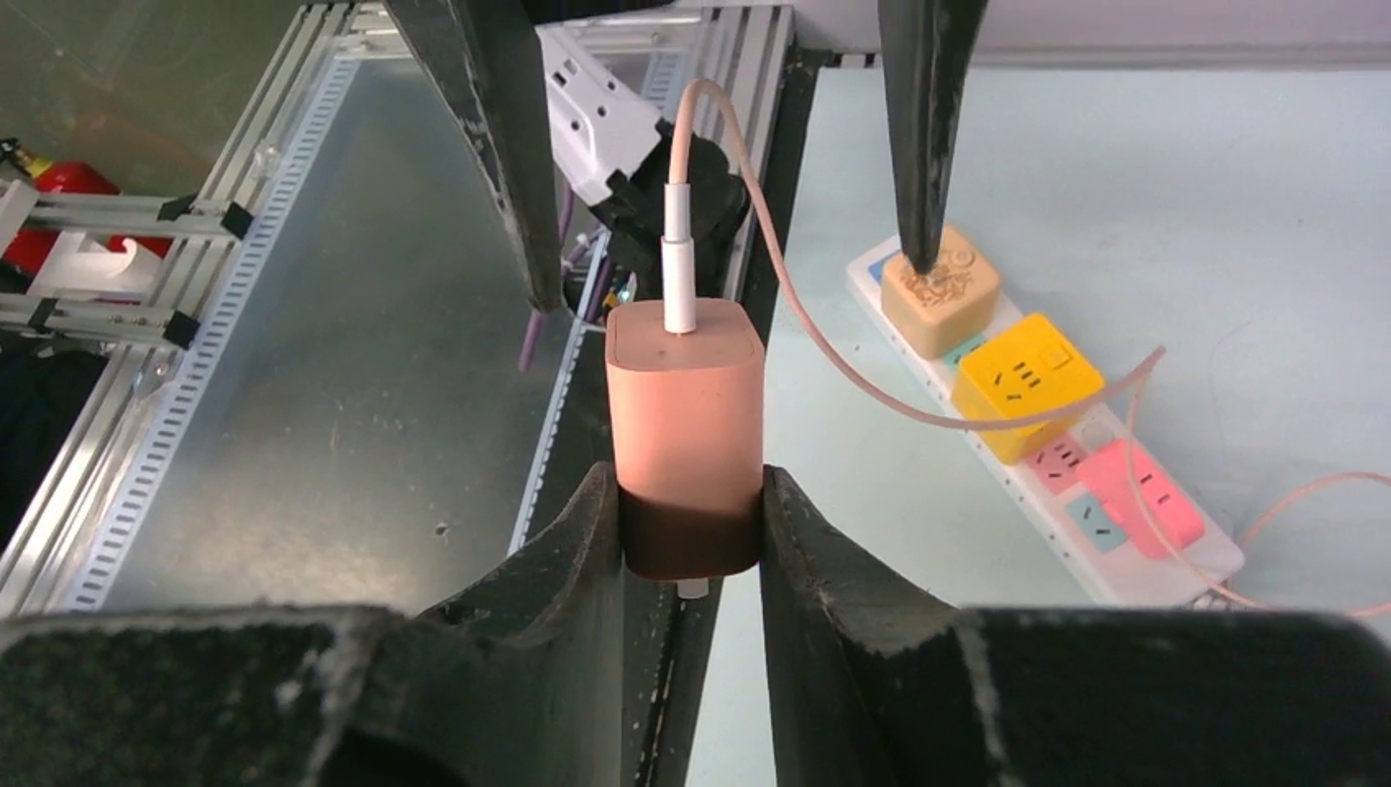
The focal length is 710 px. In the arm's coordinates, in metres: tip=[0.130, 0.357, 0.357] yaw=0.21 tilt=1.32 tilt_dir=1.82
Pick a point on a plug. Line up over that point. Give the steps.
Plug: pixel (683, 377)
Spot straight below the gripper: (699, 476)
Error right in the image ~ 0.004 m
Error up in the image ~ 0.003 m
Image right, in the arm's axes = (cos(yaw), sin(yaw)) = (cos(0.21), sin(0.21)) = (0.978, 0.208)
Image up, in the arm's axes = (-sin(yaw), cos(yaw)) = (-0.208, 0.978)
Move = error right * image right + error up * image up = 0.004 * (0.978, 0.208) + 0.003 * (-0.208, 0.978) = (0.003, 0.004) m
Goal = tip + move = (0.130, 0.357) + (0.003, 0.004) = (0.133, 0.361) m
Length of the move = sqrt(0.003**2 + 0.004**2) = 0.005 m
Lined up already (within 0.02 m)? 0.005 < 0.02, so yes
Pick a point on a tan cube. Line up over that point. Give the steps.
Tan cube: pixel (939, 304)
Spot straight below the gripper: (699, 476)
Error right in the image ~ 0.106 m
Error up in the image ~ 0.185 m
Image right, in the arm's axes = (cos(yaw), sin(yaw)) = (cos(0.21), sin(0.21)) = (0.978, 0.208)
Image up, in the arm's axes = (-sin(yaw), cos(yaw)) = (-0.208, 0.978)
Move = error right * image right + error up * image up = 0.106 * (0.978, 0.208) + 0.185 * (-0.208, 0.978) = (0.065, 0.203) m
Goal = tip + move = (0.130, 0.357) + (0.065, 0.203) = (0.195, 0.560) m
Length of the move = sqrt(0.065**2 + 0.203**2) = 0.213 m
Lined up already (within 0.02 m)? 0.213 >= 0.02, so no
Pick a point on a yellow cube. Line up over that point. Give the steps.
Yellow cube: pixel (1026, 376)
Spot straight below the gripper: (699, 476)
Error right in the image ~ 0.147 m
Error up in the image ~ 0.133 m
Image right, in the arm's axes = (cos(yaw), sin(yaw)) = (cos(0.21), sin(0.21)) = (0.978, 0.208)
Image up, in the arm's axes = (-sin(yaw), cos(yaw)) = (-0.208, 0.978)
Move = error right * image right + error up * image up = 0.147 * (0.978, 0.208) + 0.133 * (-0.208, 0.978) = (0.116, 0.161) m
Goal = tip + move = (0.130, 0.357) + (0.116, 0.161) = (0.246, 0.518) m
Length of the move = sqrt(0.116**2 + 0.161**2) = 0.198 m
Lined up already (within 0.02 m)? 0.198 >= 0.02, so no
